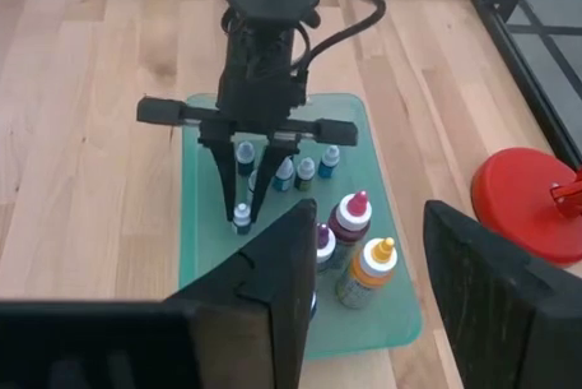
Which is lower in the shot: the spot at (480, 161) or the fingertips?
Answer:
the fingertips
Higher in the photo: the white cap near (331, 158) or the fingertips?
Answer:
the white cap near (331, 158)
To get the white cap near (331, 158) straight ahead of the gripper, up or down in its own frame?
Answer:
down
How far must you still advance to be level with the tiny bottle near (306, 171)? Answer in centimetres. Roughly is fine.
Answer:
30cm
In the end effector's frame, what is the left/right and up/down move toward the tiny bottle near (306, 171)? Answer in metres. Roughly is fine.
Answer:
0.03m left, then 0.10m down
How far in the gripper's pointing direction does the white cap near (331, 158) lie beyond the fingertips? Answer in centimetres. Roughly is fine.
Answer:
31cm
